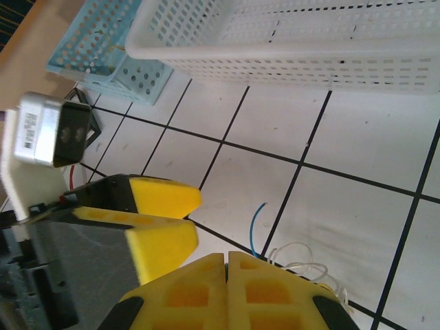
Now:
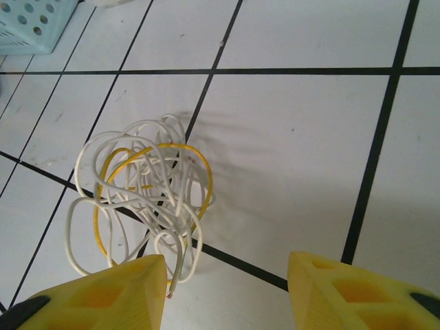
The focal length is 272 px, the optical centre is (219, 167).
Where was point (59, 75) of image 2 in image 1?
[163, 128]
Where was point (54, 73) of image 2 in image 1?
[158, 124]
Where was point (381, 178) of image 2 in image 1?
[406, 255]
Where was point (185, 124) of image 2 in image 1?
[281, 196]
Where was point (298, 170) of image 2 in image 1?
[358, 242]
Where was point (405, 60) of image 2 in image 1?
[424, 190]
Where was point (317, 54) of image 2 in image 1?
[373, 172]
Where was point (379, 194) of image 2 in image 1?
[404, 264]
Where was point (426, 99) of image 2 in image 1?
[433, 216]
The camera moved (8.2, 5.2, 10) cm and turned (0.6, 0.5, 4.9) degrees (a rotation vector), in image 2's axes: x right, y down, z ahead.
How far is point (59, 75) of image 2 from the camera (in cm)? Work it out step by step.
In image 1: (163, 128)
Lens distortion: small
With the camera's turn undone = (163, 128) rotated by (-0.6, -0.5, -4.9) degrees = (158, 136)
Shift in x = 158 - 59 = 99 px
Pixels from centre = 158 - 219 = -61 px
Depth = (focal length * move right - pixels from centre * move ahead) / shift = (272 * 8.2 - (-61) * 10) / 99 = (2230.4 - (-610)) / 99 = 2840.4 / 99 = 28.7 cm
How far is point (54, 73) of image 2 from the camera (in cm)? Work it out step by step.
In image 1: (158, 124)
Lens distortion: small
With the camera's turn undone = (158, 124) rotated by (-0.6, -0.5, -4.9) degrees = (152, 132)
Shift in x = 152 - 54 = 98 px
Pixels from centre = 152 - 219 = -67 px
Depth = (focal length * move right - pixels from centre * move ahead) / shift = (272 * 8.2 - (-67) * 10) / 98 = (2230.4 - (-670)) / 98 = 2900.4 / 98 = 29.6 cm
